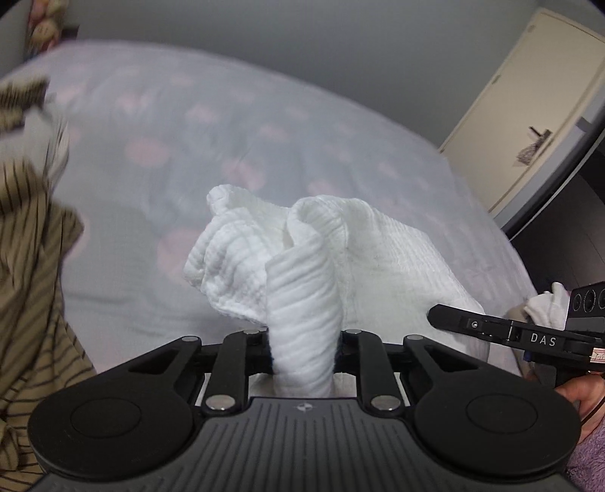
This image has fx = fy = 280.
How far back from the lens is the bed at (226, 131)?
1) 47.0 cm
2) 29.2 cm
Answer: 1
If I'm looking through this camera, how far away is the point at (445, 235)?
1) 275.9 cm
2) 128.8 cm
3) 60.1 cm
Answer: 3
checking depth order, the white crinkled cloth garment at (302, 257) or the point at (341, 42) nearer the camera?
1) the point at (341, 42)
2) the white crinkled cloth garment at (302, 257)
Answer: 2
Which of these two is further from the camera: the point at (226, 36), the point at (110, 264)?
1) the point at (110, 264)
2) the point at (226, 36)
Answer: 2
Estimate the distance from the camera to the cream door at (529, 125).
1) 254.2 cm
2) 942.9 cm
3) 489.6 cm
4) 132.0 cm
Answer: 4
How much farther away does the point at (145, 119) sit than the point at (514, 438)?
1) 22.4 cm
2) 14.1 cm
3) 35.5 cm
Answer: 3
